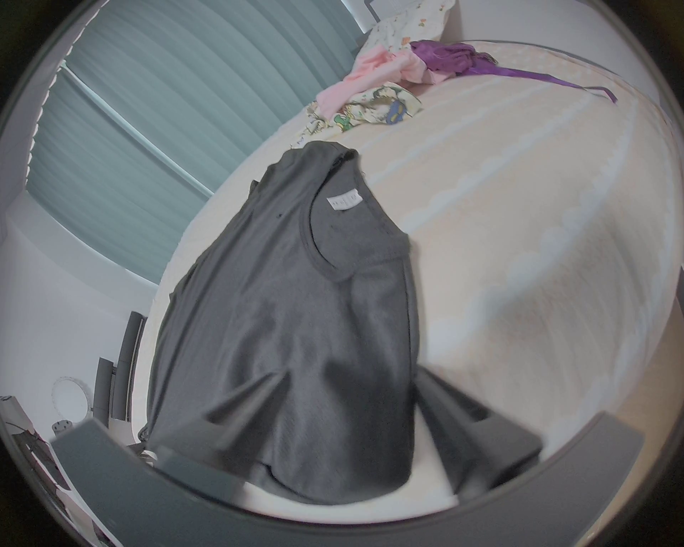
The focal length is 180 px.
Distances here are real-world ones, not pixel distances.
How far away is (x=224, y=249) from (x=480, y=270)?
1.133 ft

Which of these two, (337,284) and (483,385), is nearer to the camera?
(483,385)

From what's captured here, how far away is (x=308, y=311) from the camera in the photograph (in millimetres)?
135

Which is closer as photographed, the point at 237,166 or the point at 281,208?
the point at 281,208

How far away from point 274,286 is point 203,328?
15.9 cm

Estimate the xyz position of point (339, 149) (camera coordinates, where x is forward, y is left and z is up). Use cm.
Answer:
(22.7, 0.3, 17.4)

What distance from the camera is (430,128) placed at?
16.8 centimetres

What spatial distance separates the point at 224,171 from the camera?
1271 mm

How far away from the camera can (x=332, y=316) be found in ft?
0.395

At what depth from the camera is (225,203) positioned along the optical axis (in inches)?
22.22

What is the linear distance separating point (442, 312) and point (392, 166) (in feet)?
0.497

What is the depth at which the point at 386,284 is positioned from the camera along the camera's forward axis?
0.367 ft

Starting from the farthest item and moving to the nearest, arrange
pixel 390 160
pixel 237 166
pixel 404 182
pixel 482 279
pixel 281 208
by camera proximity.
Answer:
1. pixel 237 166
2. pixel 281 208
3. pixel 390 160
4. pixel 404 182
5. pixel 482 279

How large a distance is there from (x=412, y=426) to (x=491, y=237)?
11.9cm

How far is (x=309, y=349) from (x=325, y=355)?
1.6cm

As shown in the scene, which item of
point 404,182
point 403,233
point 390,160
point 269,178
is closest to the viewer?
point 403,233

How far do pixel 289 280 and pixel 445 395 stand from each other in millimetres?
146

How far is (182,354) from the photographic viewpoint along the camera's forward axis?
0.234 metres

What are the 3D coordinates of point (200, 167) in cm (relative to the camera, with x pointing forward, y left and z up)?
(116.0, 116.7, 88.3)

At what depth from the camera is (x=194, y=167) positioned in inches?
44.84

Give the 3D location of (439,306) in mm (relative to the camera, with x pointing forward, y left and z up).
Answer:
(92, -53, -17)

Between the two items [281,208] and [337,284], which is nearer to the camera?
[337,284]

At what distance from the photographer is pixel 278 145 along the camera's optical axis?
1.870ft
